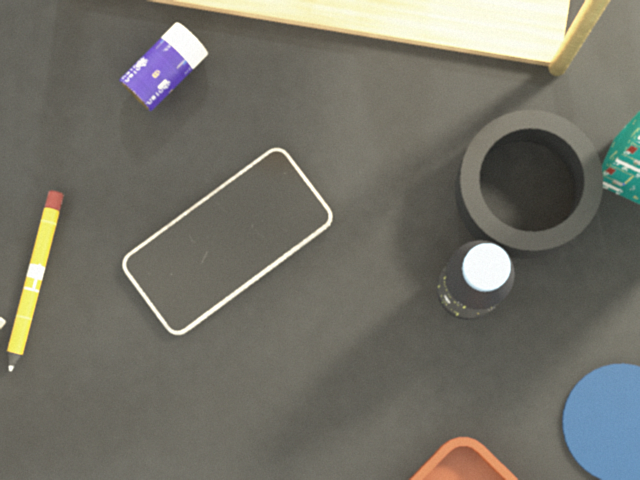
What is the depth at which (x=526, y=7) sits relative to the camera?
115.4cm

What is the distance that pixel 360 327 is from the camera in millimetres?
1132

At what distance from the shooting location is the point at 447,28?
115.2 centimetres

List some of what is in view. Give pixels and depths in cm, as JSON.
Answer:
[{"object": "phone", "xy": [227, 241], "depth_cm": 113.3}, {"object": "marker", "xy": [34, 277], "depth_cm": 112.7}]

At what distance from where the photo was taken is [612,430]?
1.117 m

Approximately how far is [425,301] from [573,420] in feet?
0.456

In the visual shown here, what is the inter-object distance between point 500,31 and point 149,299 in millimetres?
332

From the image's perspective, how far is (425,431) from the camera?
1.121 metres

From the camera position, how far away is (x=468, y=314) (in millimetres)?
1091

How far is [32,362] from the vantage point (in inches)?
44.44

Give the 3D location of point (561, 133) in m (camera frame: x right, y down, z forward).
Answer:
(0.175, -0.077, 1.103)

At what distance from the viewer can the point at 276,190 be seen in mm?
1138

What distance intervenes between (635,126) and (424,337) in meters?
0.224

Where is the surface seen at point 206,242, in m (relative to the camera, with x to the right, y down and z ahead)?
(-0.084, 0.002, 1.133)
